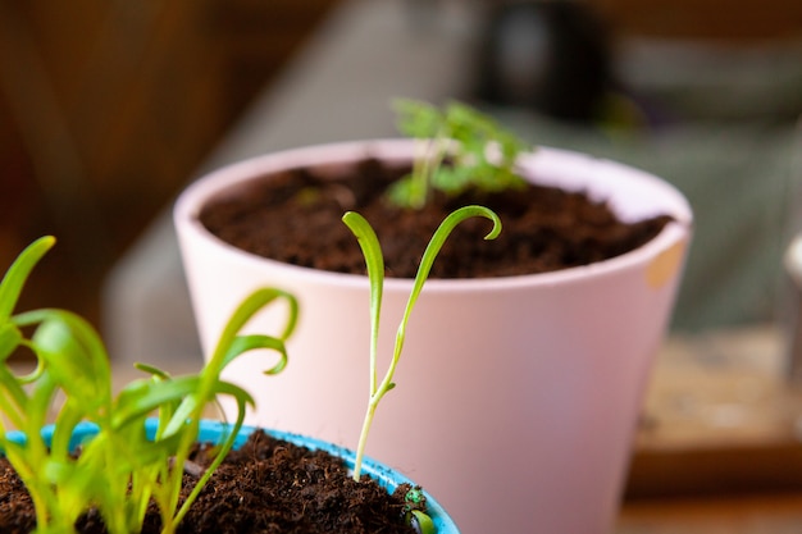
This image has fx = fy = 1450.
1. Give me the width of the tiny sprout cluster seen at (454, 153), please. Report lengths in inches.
about 1.2 inches
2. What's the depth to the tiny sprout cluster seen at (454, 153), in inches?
about 15.1 inches
